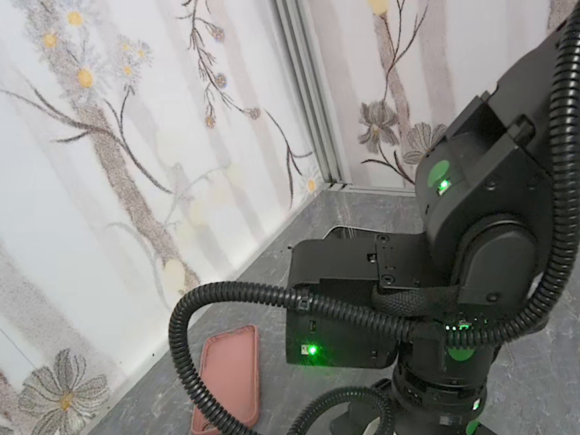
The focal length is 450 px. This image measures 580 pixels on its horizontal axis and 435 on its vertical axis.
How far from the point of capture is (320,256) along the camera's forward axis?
249 millimetres

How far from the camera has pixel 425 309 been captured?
0.214 meters

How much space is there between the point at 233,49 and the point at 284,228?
28.4cm

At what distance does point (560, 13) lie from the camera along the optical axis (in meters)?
0.586

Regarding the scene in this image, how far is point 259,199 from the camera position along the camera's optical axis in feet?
2.683

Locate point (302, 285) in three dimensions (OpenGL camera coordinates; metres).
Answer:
(0.008, -0.035, -0.234)

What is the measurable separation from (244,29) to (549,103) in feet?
2.206

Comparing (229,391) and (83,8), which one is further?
(83,8)

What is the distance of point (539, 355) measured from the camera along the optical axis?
0.424 m

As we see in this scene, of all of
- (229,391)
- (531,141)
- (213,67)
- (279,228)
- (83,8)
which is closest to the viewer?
(531,141)

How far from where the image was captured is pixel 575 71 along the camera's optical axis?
0.541 ft

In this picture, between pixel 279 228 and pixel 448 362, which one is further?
pixel 279 228

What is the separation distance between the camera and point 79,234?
0.580 meters

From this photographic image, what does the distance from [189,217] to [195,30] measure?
25.8cm

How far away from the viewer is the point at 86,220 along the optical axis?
1.927ft

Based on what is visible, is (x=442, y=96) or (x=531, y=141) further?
(x=442, y=96)

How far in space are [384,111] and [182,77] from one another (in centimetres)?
34.9

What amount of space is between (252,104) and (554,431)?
0.638 m

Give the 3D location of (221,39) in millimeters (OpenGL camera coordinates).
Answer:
(-101, 257, -742)

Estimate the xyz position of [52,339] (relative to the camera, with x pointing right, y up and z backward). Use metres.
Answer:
(-0.284, -0.140, -0.555)

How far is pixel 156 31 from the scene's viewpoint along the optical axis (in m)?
0.656

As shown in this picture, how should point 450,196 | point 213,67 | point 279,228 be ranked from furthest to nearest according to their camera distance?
point 279,228 → point 213,67 → point 450,196

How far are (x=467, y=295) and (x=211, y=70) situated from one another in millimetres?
621
